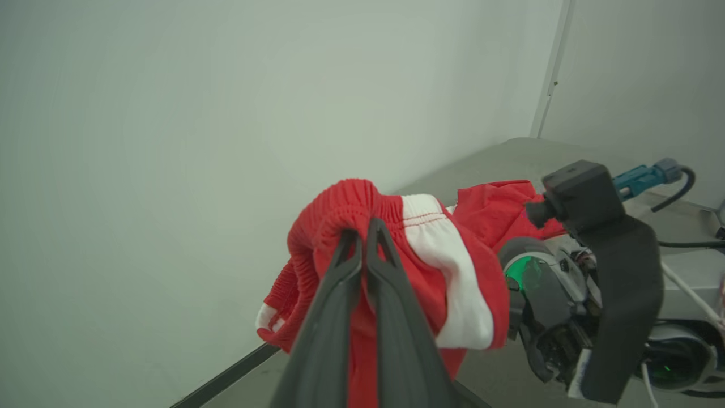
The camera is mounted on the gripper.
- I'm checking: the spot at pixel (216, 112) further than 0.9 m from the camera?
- no
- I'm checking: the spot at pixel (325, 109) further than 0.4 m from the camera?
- yes
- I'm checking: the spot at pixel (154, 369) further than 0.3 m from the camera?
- yes
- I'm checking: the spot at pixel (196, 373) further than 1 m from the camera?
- no
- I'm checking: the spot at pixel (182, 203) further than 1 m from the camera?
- no
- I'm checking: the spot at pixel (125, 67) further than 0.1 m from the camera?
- yes
